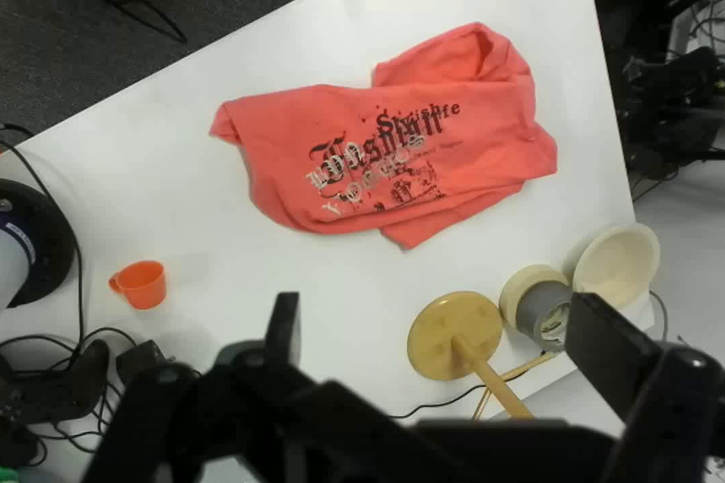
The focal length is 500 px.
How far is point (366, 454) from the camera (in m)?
0.080
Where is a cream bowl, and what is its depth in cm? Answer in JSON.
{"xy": [618, 264], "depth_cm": 80.2}
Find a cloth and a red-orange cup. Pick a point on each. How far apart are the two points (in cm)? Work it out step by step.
Cloth: pixel (387, 156), depth ~ 65.6 cm
Red-orange cup: pixel (141, 284), depth ~ 62.9 cm
Offset across the image ~ 35.6 cm
Depth offset = 65.6 - 62.9 = 2.7 cm
Straight-line distance = sqrt(offset across the image**2 + depth offset**2) = sqrt(35.6**2 + 2.7**2) = 35.7 cm
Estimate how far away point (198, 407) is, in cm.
10.9
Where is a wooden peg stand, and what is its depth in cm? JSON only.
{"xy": [455, 335], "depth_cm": 79.7}
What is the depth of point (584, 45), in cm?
69.2
